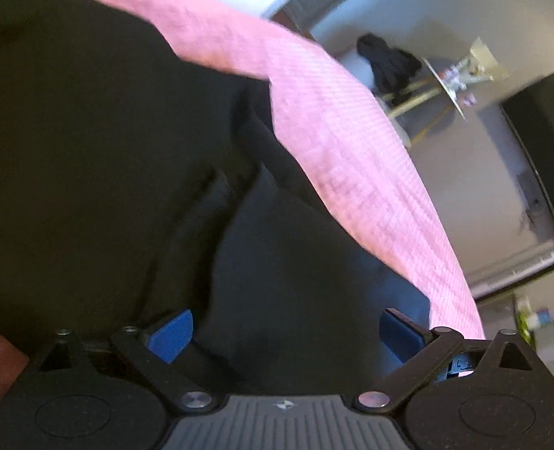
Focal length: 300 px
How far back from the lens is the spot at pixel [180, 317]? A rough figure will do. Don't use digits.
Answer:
five inches
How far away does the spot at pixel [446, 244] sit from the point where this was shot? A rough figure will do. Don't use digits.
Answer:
twenty-five inches
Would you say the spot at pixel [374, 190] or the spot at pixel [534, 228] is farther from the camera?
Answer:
the spot at pixel [534, 228]
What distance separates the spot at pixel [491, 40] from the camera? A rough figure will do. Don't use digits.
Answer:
fifty-four inches
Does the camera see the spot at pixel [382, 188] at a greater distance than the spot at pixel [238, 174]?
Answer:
yep
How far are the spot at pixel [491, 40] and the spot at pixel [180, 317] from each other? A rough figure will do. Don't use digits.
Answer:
ninety-three inches
